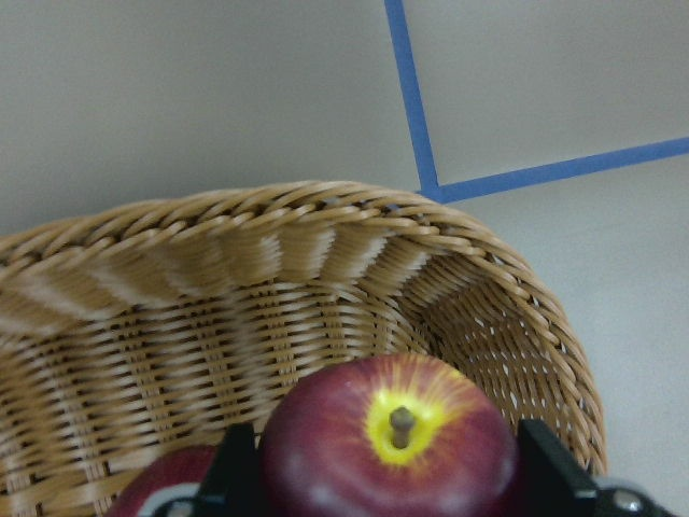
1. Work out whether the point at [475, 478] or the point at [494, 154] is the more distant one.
The point at [494, 154]
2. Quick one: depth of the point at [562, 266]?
0.28 m
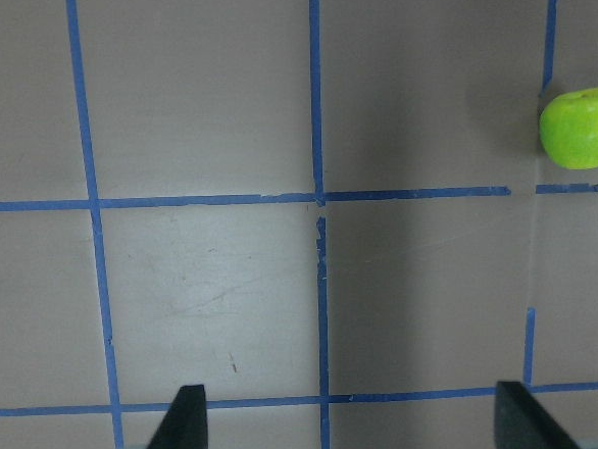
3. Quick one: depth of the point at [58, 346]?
0.54 m
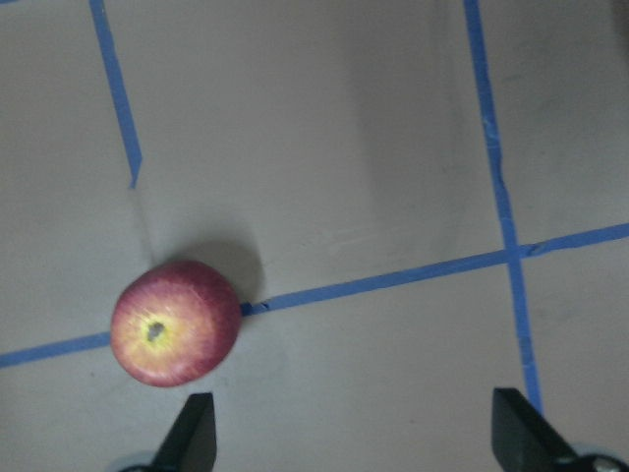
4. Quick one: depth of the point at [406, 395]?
0.34 m
